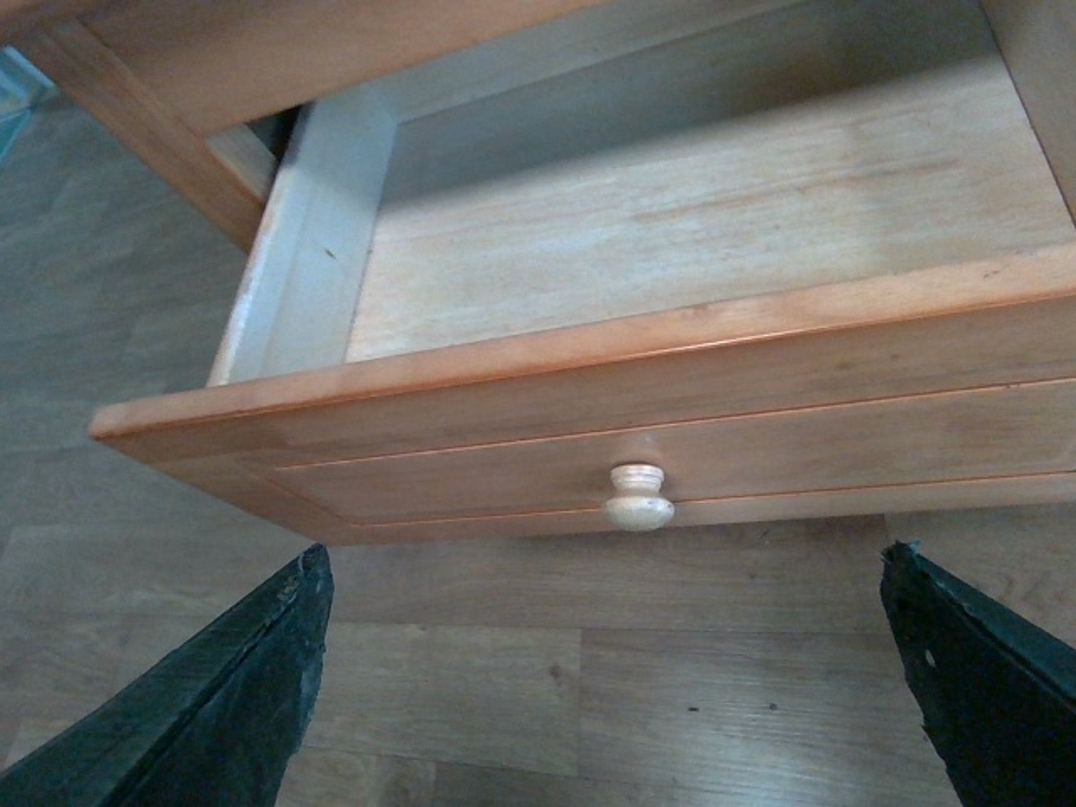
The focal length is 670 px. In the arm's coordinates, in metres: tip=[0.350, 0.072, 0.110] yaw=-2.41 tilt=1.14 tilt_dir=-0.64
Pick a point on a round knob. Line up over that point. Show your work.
Round knob: at (639, 498)
Spot straight below the gripper: (800, 782)
Offset right in the picture ≈ -0.017 m
Offset up in the picture ≈ 0.061 m
Picture right, in the arm's axes = (cos(yaw), sin(yaw)) = (cos(-2.41), sin(-2.41)) = (-0.744, -0.668)
Picture up, in the arm's axes = (-sin(yaw), cos(yaw)) = (0.668, -0.744)
Move = offset right × picture right + offset up × picture up = -0.017 × (-0.744, -0.668) + 0.061 × (0.668, -0.744) = (0.053, -0.034) m
Target = tip + move = (0.350, 0.072) + (0.053, -0.034) = (0.403, 0.038) m
Length of the move = √(0.053² + (-0.034)²) = 0.063 m
Lined up already (within 0.02 m)? 0.063 ≥ 0.02, so no
